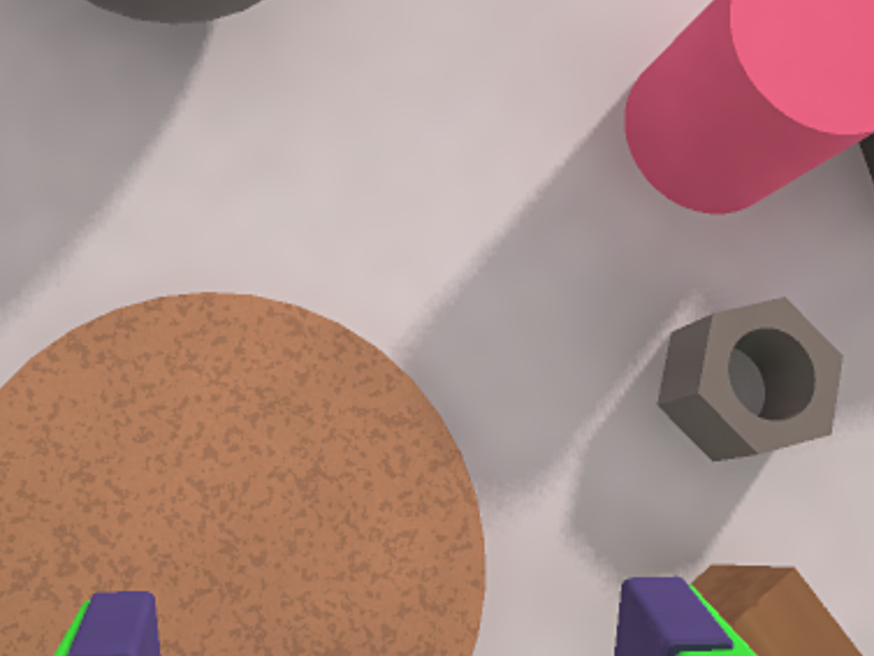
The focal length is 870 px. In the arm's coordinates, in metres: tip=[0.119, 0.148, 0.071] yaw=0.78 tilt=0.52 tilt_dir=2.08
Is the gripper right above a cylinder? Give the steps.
Cylinder: pixel (775, 77)
Where the gripper would land: (360, 621)
Error right in the image ≈ 0.064 m
Error up in the image ≈ 0.084 m
Image right, in the arm's axes = (cos(yaw), sin(yaw)) = (cos(0.78), sin(0.78)) = (0.711, 0.703)
Image up, in the arm's axes = (-sin(yaw), cos(yaw)) = (-0.703, 0.711)
Move = error right * image right + error up * image up = 0.064 * (0.711, 0.703) + 0.084 * (-0.703, 0.711) = (-0.014, 0.105) m
New position = tip + move = (0.119, 0.148) + (-0.014, 0.105) = (0.105, 0.253) m
Length of the move = sqrt((-0.014)^2 + 0.105^2) = 0.106 m
Lined up (within 0.02 m)? 0.106 >= 0.02, so no
